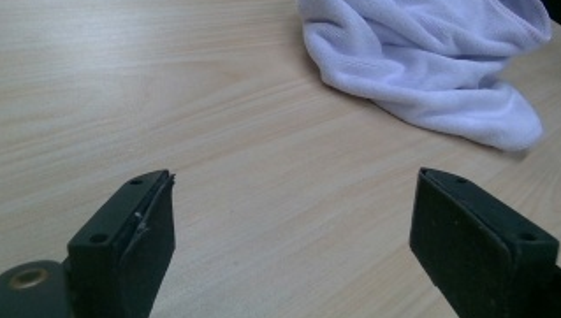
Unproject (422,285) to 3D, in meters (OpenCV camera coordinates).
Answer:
(0.069, 0.062, 0.187)

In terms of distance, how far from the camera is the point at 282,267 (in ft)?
0.550

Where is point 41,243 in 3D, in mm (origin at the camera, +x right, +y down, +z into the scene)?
(-91, 32, 138)

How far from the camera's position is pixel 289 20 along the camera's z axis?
310mm

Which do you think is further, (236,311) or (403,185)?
(403,185)

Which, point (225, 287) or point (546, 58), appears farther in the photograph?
point (546, 58)

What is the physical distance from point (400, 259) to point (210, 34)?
0.186 metres

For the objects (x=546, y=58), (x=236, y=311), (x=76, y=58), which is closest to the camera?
(x=236, y=311)

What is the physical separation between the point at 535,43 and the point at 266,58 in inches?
7.93

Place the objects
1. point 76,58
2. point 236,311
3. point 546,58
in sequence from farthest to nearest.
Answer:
point 546,58 → point 76,58 → point 236,311

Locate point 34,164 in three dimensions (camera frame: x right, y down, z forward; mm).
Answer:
(-106, 2, 157)

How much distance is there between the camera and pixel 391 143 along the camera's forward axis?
252 millimetres

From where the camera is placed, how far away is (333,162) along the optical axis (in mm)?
221

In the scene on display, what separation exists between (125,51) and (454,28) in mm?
228

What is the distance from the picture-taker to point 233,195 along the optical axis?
0.183 meters

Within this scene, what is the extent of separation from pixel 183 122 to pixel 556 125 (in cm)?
33.2

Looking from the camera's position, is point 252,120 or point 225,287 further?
point 252,120

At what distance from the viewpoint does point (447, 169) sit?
254 mm

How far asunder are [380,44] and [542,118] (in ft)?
0.582

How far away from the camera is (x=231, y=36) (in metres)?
0.267

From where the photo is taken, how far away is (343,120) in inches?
9.84

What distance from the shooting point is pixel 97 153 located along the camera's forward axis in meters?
0.171

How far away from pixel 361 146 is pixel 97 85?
0.511ft
